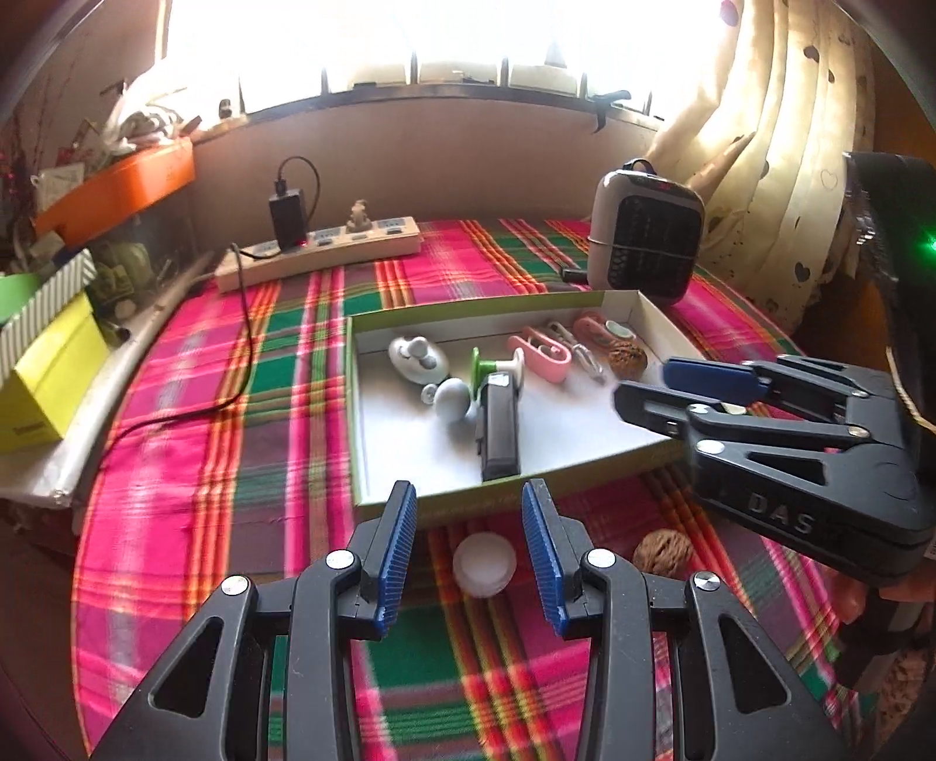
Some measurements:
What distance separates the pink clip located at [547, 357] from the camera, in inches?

Somewhere near 9.3 in.

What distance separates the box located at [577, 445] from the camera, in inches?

Somewhere near 8.2 in.

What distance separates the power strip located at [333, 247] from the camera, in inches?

Somewhere near 14.1 in.

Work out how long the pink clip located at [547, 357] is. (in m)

My estimate is 0.046 m.

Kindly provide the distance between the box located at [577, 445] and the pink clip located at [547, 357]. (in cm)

Looks like 6.2 cm.

